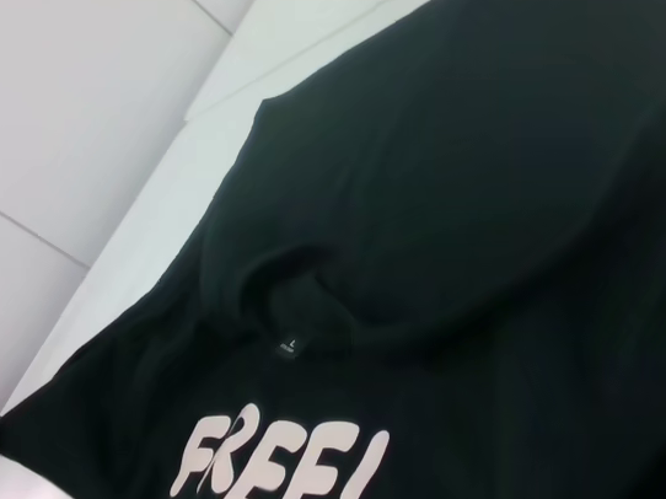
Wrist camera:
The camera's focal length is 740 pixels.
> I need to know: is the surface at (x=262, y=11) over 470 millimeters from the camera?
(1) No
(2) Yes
(2) Yes
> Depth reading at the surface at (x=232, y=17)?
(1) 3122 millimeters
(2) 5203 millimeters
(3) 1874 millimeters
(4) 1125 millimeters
(4) 1125 millimeters
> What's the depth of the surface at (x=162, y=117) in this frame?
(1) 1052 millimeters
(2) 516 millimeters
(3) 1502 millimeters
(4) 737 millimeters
(1) 1052 millimeters
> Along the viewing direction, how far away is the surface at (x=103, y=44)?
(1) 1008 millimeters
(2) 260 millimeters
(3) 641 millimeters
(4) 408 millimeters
(1) 1008 millimeters
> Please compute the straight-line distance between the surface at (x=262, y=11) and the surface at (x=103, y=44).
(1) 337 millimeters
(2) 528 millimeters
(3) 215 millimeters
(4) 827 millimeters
(3) 215 millimeters
